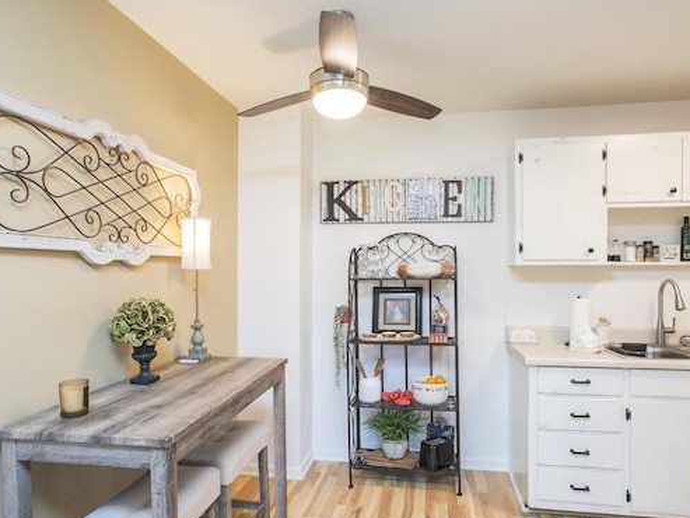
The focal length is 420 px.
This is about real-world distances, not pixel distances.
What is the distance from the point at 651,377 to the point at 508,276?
1023mm

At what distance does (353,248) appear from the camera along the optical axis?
10.3 ft

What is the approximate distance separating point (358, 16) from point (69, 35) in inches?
45.2

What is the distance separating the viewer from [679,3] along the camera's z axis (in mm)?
1735

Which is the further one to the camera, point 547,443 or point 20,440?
point 547,443

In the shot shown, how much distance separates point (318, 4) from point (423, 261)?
5.75ft

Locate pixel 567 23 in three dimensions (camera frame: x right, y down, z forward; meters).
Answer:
(1.02, -1.08, 1.90)

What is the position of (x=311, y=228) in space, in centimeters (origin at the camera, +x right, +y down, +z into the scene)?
(-24, -22, 318)

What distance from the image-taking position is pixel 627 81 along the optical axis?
2.48 metres

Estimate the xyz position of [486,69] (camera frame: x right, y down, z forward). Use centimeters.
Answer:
(80, -107, 237)

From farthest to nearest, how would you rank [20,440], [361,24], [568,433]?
[568,433], [361,24], [20,440]

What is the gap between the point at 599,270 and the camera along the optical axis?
2.80 metres

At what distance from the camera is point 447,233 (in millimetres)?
3017

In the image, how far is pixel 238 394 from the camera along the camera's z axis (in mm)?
1740

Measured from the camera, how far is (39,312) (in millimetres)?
1552

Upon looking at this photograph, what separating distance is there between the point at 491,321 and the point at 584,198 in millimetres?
1010

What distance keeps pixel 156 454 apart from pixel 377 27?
192 centimetres

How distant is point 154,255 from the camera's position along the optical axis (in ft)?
6.96

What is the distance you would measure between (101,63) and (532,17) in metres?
1.87

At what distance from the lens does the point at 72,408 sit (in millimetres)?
1413

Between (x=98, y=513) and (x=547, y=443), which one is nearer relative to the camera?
(x=98, y=513)

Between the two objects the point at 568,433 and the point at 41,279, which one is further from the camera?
the point at 568,433

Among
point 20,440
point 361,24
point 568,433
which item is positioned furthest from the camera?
point 568,433
